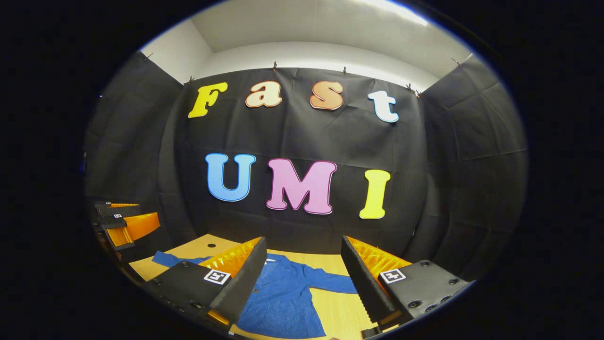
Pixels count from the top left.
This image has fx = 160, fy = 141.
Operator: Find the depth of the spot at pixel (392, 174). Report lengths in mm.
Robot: 792 mm.
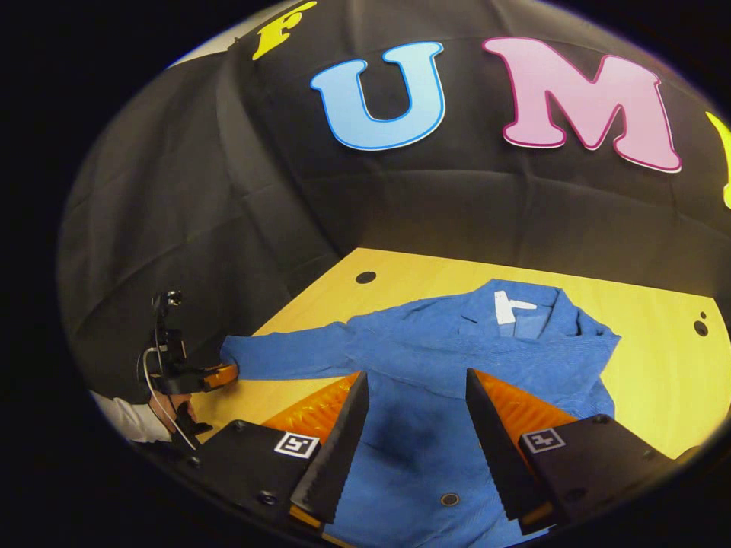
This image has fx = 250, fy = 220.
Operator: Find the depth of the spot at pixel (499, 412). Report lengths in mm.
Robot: 81 mm.
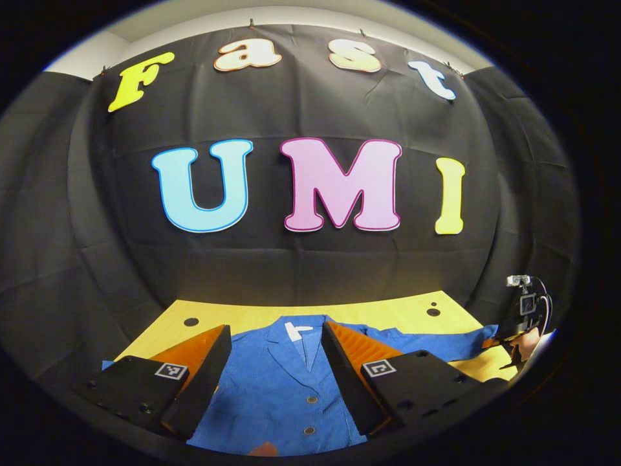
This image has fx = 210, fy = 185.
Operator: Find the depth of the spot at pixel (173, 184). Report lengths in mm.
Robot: 531 mm.
